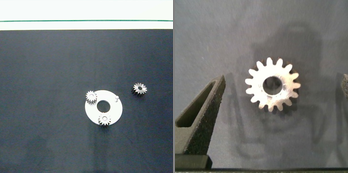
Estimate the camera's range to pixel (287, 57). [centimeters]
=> About 13.7 cm
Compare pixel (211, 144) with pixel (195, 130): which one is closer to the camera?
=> Pixel (195, 130)
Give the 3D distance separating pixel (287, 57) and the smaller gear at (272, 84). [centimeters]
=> About 2.8 cm
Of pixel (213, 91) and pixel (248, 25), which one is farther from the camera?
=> Pixel (248, 25)
